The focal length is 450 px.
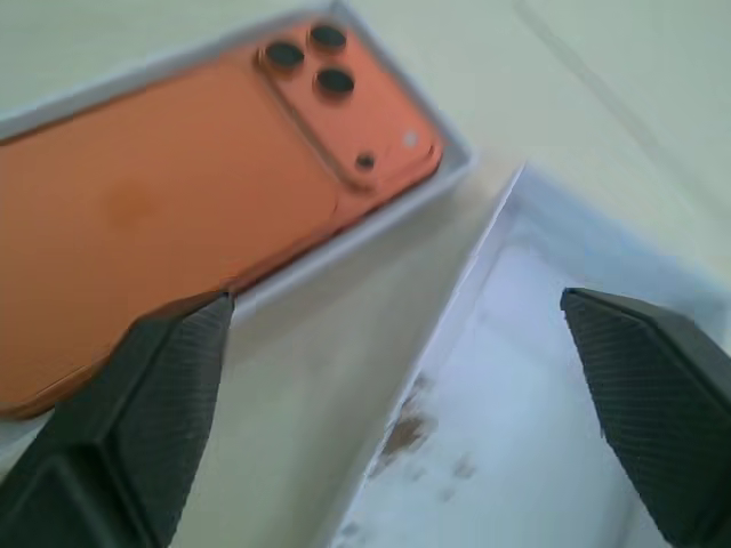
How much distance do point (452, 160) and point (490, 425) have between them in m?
0.109

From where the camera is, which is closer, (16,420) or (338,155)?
(16,420)

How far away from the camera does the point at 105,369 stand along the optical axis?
6.3 cm

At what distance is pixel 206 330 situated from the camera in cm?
8.3

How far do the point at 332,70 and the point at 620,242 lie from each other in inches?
5.65

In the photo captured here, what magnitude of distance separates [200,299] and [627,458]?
3.25 inches

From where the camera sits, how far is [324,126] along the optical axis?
6.45 inches

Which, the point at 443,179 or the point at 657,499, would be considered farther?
the point at 443,179

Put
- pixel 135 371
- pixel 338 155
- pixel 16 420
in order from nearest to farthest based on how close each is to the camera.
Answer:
pixel 135 371 < pixel 16 420 < pixel 338 155

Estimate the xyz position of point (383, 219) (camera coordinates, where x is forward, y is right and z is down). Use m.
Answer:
(0.167, 0.009, -0.020)

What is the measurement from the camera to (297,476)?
144mm

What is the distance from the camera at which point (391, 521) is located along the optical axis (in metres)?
0.144

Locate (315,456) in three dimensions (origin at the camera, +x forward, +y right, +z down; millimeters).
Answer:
(148, -14, 60)

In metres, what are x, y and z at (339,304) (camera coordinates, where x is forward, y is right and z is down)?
(0.170, -0.007, 0.012)

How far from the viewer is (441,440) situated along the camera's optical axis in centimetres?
15.7

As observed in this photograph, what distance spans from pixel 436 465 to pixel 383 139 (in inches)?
4.62

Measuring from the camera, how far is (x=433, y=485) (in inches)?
5.97

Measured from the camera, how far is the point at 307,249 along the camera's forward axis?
150 millimetres

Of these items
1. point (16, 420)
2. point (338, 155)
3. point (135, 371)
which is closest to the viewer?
point (135, 371)

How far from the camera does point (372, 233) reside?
165mm

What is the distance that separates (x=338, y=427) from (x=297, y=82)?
0.413 ft

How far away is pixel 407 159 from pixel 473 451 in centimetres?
10.8
